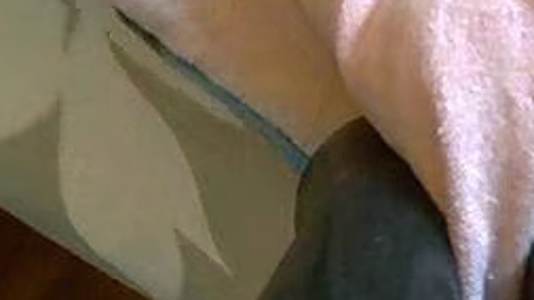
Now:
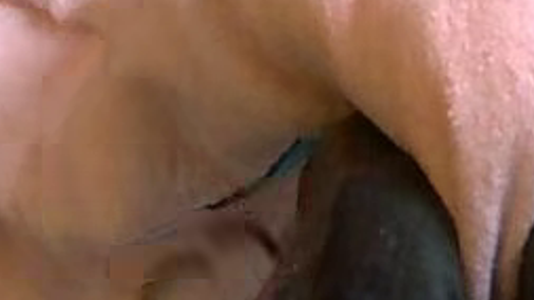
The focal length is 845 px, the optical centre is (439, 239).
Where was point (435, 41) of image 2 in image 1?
moved
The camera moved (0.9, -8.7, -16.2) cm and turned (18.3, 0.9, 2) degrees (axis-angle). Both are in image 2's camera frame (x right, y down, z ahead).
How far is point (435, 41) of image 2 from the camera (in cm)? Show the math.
Match in image 1: it moved, so can't triangulate
Depth by eye ≈ 6.5 cm
